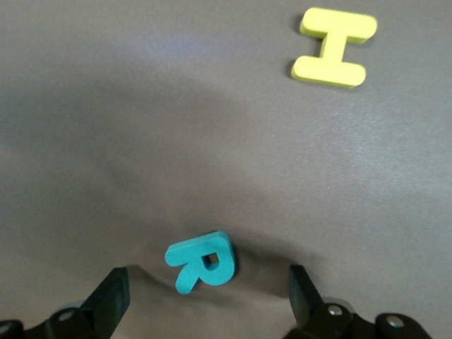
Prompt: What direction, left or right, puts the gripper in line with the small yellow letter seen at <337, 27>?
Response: Right for the small yellow letter seen at <337, 27>.

